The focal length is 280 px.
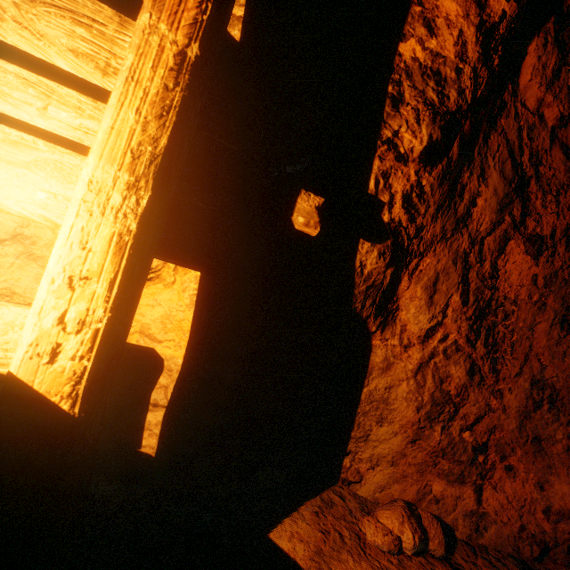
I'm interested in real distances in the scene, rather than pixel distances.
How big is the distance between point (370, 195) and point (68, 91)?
4.41 ft

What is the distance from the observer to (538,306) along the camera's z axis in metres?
2.23

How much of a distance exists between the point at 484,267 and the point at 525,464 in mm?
1569

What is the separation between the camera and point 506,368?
2.25 m

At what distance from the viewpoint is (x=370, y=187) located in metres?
1.56

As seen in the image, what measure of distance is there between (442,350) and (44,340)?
2.31m

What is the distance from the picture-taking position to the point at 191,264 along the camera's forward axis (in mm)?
1079

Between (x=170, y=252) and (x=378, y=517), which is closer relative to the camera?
(x=170, y=252)

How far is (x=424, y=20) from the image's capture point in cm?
147

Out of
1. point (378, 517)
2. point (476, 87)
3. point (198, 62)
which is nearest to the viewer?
point (198, 62)

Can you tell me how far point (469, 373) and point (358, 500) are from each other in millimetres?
1267

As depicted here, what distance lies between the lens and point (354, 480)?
2191mm

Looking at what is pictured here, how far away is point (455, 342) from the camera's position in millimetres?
2148

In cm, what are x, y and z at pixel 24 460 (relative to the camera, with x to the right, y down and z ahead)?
(-66, 44, 72)

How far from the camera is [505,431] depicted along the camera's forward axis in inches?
87.5

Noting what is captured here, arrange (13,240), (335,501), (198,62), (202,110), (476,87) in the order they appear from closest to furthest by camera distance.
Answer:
(198,62)
(202,110)
(13,240)
(476,87)
(335,501)

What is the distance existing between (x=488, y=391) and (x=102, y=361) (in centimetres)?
260

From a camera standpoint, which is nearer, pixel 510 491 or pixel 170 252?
pixel 170 252

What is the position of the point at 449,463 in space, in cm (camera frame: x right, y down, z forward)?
(124, 135, 215)

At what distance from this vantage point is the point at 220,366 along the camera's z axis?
165 cm

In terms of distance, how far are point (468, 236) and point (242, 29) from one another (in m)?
1.83

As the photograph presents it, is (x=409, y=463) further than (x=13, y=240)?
Yes

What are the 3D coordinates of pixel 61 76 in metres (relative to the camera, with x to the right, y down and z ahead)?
(-0.86, -0.80, 1.10)
